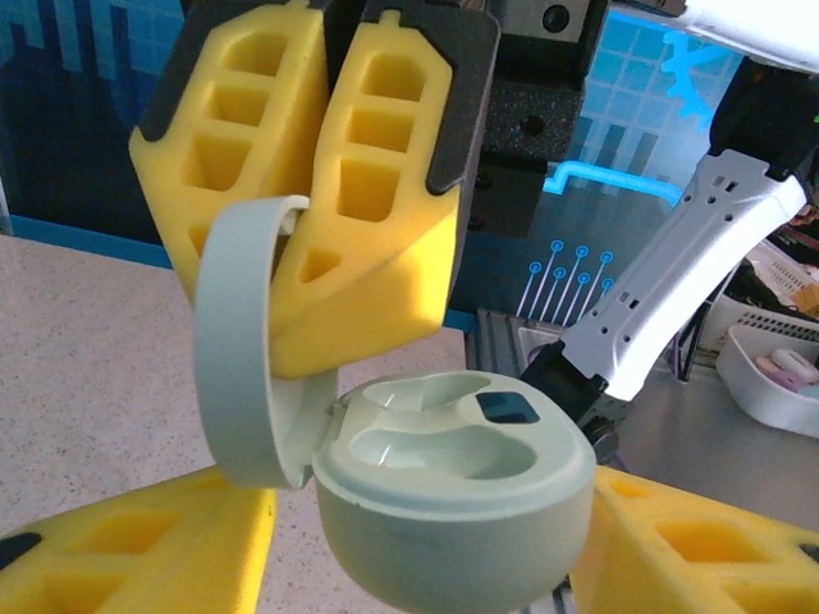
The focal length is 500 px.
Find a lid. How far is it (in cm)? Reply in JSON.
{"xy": [265, 422], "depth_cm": 5.9}
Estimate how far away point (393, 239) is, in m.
0.074
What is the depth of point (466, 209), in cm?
8.8
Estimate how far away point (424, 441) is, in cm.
7.2
